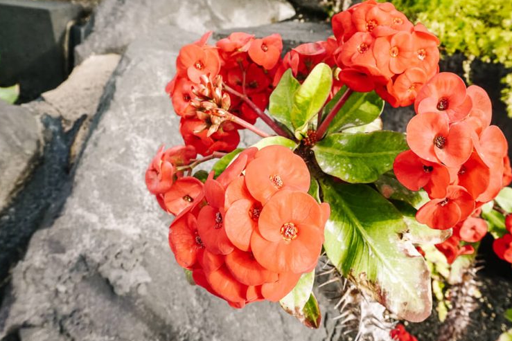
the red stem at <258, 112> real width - 0.4 cm.
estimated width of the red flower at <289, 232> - 3.6 cm.
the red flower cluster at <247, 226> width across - 6.4 cm.
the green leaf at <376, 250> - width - 4.4 cm.
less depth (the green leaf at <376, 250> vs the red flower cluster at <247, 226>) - The red flower cluster.
